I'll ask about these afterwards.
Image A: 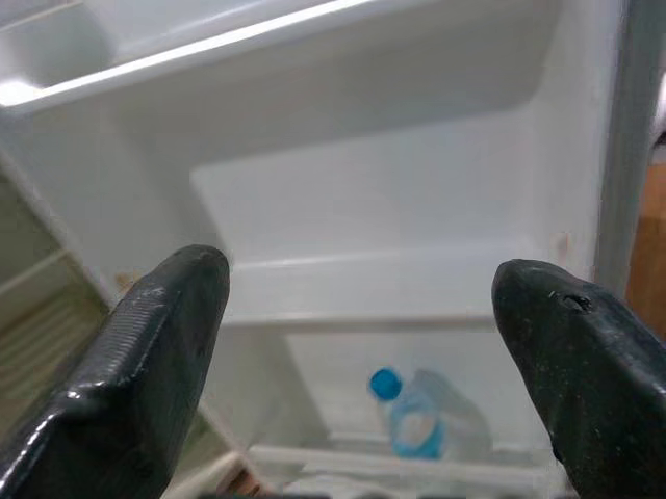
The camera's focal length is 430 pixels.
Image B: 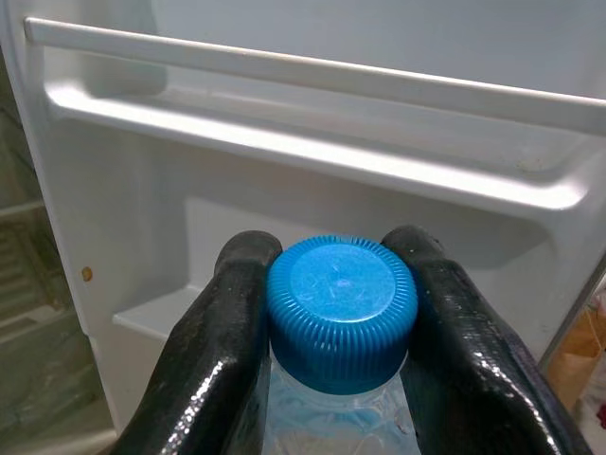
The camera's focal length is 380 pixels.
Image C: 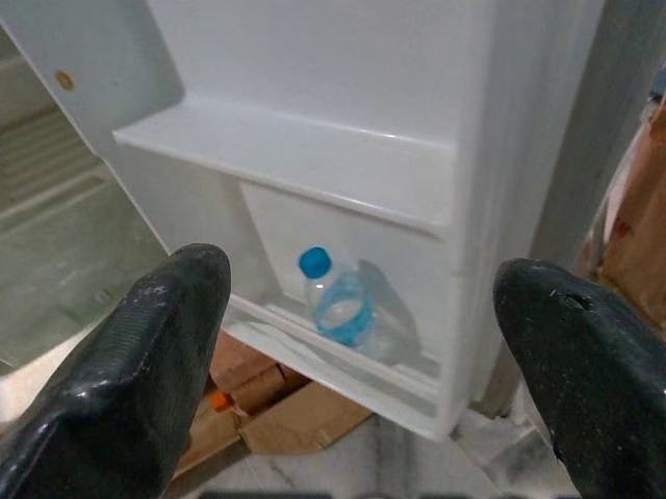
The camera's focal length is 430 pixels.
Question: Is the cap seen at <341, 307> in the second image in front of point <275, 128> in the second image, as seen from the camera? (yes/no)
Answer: yes

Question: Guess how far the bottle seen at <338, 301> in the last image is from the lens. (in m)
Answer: Its depth is about 0.409 m.

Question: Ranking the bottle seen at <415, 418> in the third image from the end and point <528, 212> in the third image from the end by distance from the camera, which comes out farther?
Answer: Probably the bottle seen at <415, 418> in the third image from the end.

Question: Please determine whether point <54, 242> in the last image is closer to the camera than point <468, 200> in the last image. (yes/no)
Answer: no

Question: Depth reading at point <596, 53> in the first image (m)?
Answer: Roughly 0.168 m from the viewpoint.

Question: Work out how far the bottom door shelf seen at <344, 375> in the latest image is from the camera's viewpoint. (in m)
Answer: Roughly 0.495 m from the viewpoint.

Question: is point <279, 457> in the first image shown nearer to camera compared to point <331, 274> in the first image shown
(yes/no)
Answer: no

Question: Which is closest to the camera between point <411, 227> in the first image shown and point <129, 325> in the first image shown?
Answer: Going with point <129, 325> in the first image shown.

